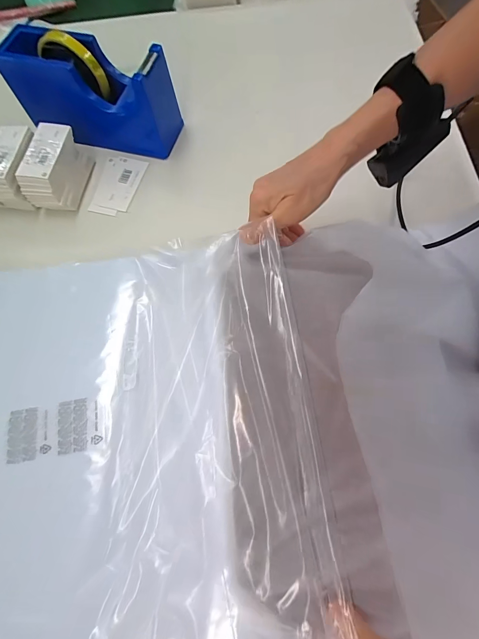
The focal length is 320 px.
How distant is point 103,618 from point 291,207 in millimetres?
372

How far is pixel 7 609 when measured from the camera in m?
0.258

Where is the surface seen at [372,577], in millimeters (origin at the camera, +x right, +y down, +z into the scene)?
(95, 185, 227)

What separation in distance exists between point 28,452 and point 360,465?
0.298m

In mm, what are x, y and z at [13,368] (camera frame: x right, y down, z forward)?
(-233, 50, 327)

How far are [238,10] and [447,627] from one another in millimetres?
825

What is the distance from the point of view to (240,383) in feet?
0.803

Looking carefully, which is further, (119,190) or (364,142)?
(119,190)

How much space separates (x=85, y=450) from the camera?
0.982ft

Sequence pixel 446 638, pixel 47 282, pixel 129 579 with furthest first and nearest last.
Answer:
pixel 47 282 → pixel 129 579 → pixel 446 638

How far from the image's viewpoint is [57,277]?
362 mm

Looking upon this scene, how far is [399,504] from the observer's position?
0.226 meters

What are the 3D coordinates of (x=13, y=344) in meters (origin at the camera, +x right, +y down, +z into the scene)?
(-0.238, 0.026, 0.334)

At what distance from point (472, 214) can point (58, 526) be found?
51.4 centimetres

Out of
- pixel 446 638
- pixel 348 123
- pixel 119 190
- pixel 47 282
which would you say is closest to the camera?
pixel 446 638

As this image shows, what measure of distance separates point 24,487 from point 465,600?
0.359 metres

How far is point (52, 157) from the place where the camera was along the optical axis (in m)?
0.376

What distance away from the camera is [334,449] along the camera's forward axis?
0.243 metres

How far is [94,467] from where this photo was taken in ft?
0.961

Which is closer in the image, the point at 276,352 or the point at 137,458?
the point at 276,352

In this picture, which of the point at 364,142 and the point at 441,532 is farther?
the point at 364,142

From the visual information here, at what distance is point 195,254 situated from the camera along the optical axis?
0.324m

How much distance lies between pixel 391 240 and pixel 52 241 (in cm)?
39.6
